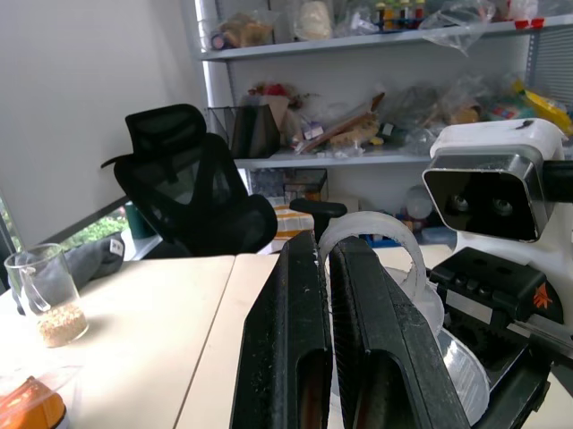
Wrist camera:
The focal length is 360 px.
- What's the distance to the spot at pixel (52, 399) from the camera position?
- 31 cm
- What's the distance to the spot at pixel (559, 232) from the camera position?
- 14 cm
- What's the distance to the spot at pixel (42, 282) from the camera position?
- 44 cm
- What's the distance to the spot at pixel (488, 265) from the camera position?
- 15 cm
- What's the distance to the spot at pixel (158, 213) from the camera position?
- 112 cm
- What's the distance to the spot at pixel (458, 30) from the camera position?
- 121 cm
